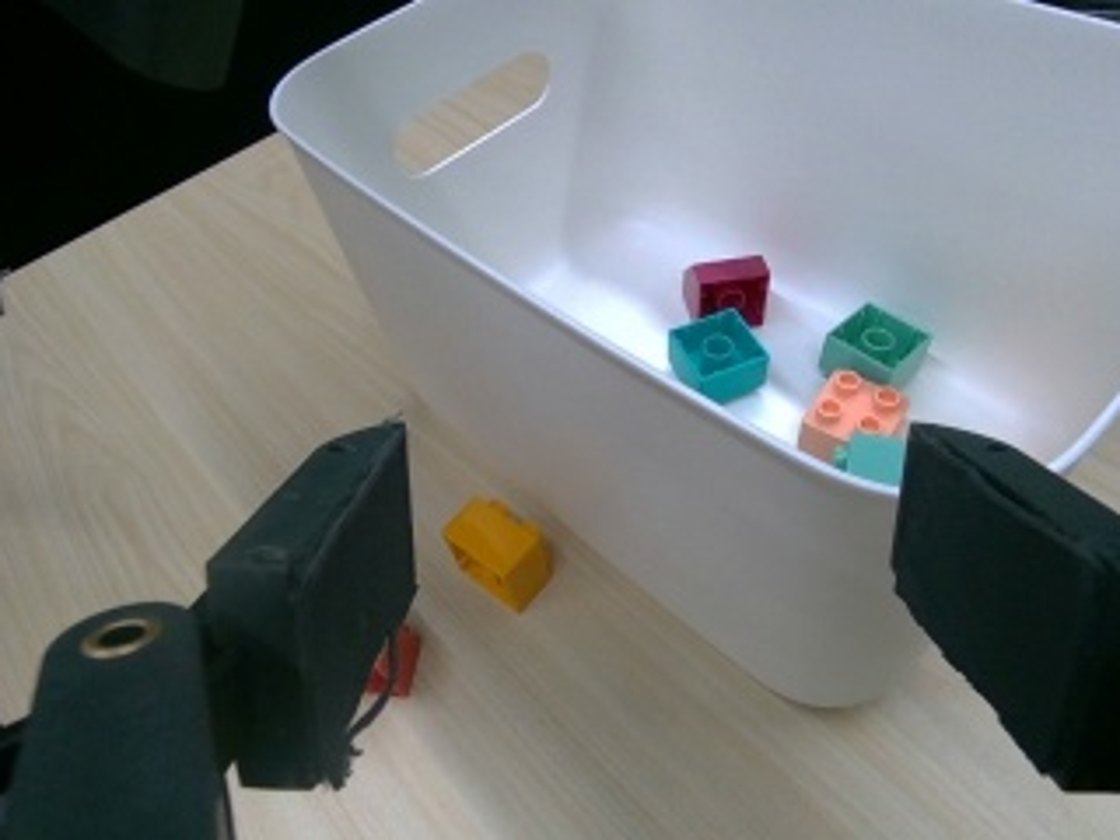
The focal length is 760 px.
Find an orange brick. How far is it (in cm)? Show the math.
Location: (498, 554)
Endpoints: (458, 514), (545, 584)
Size in the image = sqrt((545 - 458)**2 + (584 - 514)**2) = 112 px
Real size ~ 4.2 cm
Depth = focal length * real size / size in the image = 760 * 4.2 / 112 = 28.5 cm
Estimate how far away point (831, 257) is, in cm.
34.1
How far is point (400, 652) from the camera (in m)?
0.267
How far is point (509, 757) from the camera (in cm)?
25.3
